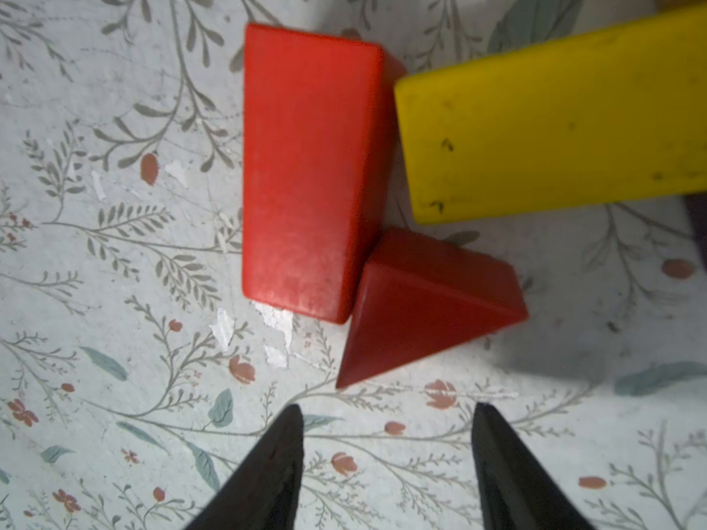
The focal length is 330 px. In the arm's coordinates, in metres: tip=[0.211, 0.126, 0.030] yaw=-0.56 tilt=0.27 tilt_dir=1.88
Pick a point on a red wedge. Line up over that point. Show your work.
Red wedge: pixel (425, 306)
Spot straight below the gripper: (408, 369)
Gap right in the image ≈ 0.008 m
Gap up in the image ≈ 0.038 m
Image right, in the arm's axes = (cos(yaw), sin(yaw)) = (cos(-0.56), sin(-0.56)) = (0.847, -0.531)
Image up, in the arm's axes = (-sin(yaw), cos(yaw)) = (0.531, 0.847)
Move = gap right · image right + gap up · image up = 0.008 · (0.847, -0.531) + 0.038 · (0.531, 0.847) = (0.027, 0.028) m
Target = tip + move = (0.211, 0.126) + (0.027, 0.028) = (0.238, 0.154) m
Length of the move = √(0.027² + 0.028²) = 0.039 m
Already lined up (within 0.02 m)? 0.039 ≥ 0.02, so no
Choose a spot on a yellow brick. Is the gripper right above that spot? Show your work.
Yellow brick: pixel (576, 110)
Spot straight below the gripper: (408, 369)
Gap right in the image ≈ 0.035 m
Gap up in the image ≈ 0.080 m
Image right, in the arm's axes = (cos(yaw), sin(yaw)) = (cos(-0.56), sin(-0.56)) = (0.847, -0.531)
Image up, in the arm's axes = (-sin(yaw), cos(yaw)) = (0.531, 0.847)
Move = gap right · image right + gap up · image up = 0.035 · (0.847, -0.531) + 0.080 · (0.531, 0.847) = (0.072, 0.049) m
Target = tip + move = (0.211, 0.126) + (0.072, 0.049) = (0.283, 0.175) m
Length of the move = √(0.072² + 0.049²) = 0.087 m
Lined up (within 0.02 m)? 0.087 ≥ 0.02, so no
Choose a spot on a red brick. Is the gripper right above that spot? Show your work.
Red brick: pixel (310, 169)
Spot straight below the gripper: (408, 369)
Gap right in the image ≈ -0.018 m
Gap up in the image ≈ 0.068 m
Image right, in the arm's axes = (cos(yaw), sin(yaw)) = (cos(-0.56), sin(-0.56)) = (0.847, -0.531)
Image up, in the arm's axes = (-sin(yaw), cos(yaw)) = (0.531, 0.847)
Move = gap right · image right + gap up · image up = -0.018 · (0.847, -0.531) + 0.068 · (0.531, 0.847) = (0.021, 0.067) m
Target = tip + move = (0.211, 0.126) + (0.021, 0.067) = (0.232, 0.193) m
Length of the move = √(0.021² + 0.067²) = 0.070 m
Lined up (within 0.02 m)? 0.070 ≥ 0.02, so no
